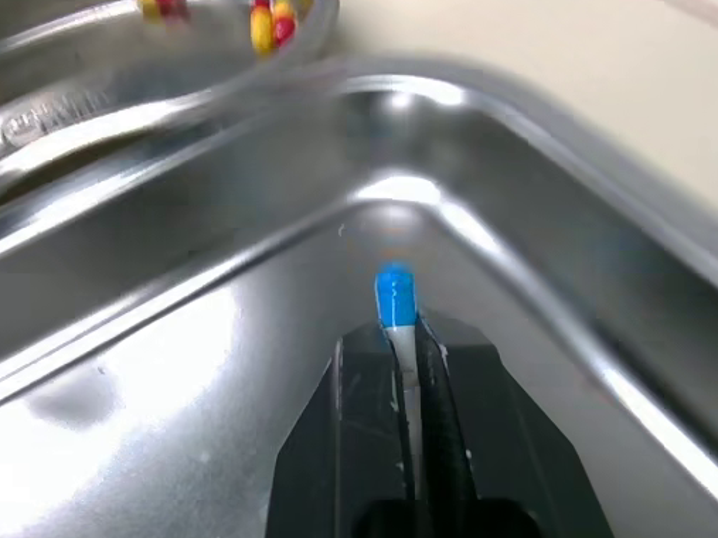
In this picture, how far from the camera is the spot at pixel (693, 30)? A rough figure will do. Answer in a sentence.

Its depth is about 182 millimeters.

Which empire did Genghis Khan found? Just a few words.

The Mongol Empire

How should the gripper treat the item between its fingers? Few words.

Grip lightly, don't crush it.

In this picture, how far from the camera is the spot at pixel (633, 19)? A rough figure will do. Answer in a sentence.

I'd estimate 189 millimeters.

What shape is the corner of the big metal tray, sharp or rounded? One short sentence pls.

The tray's corner is rounded.

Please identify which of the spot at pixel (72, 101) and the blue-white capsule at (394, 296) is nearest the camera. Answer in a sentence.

It looks like the blue-white capsule at (394, 296) is nearer.

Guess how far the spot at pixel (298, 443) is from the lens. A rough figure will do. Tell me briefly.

Depth: 68 millimeters.

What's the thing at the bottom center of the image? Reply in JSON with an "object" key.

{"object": "black gripper"}

